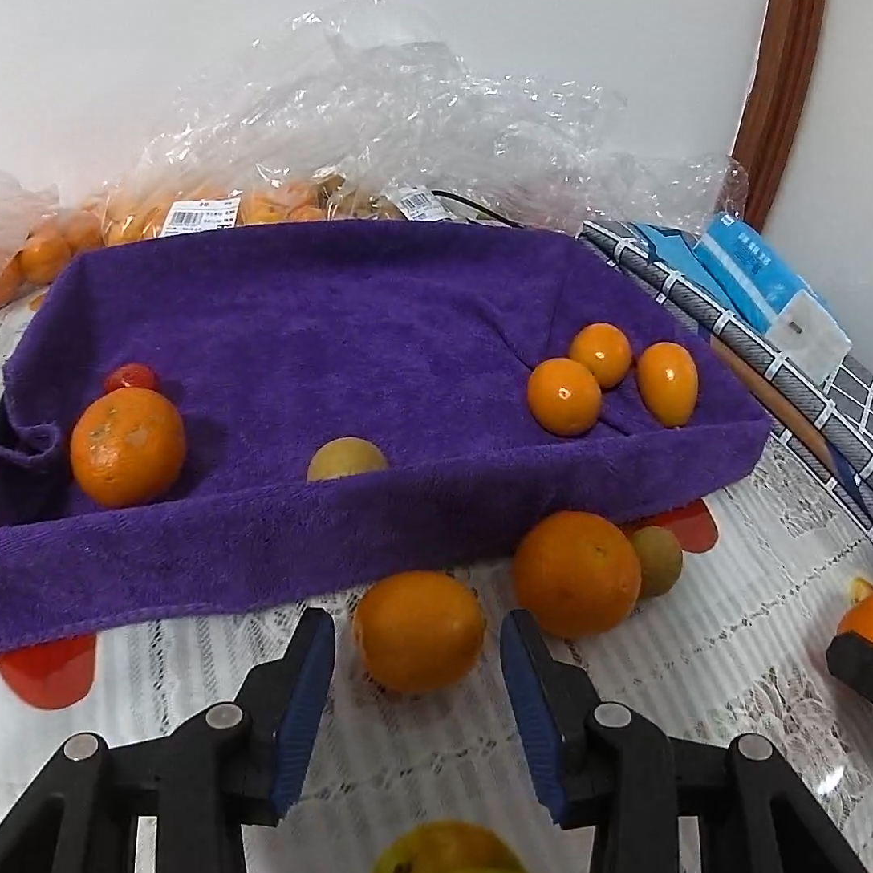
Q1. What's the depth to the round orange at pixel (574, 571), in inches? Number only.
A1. 5.2

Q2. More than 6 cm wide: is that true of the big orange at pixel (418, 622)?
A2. nope

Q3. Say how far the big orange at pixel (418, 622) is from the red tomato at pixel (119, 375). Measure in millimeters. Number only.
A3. 146

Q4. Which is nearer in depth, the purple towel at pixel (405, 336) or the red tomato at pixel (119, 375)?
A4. red tomato

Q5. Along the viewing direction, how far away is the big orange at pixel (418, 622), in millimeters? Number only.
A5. 117

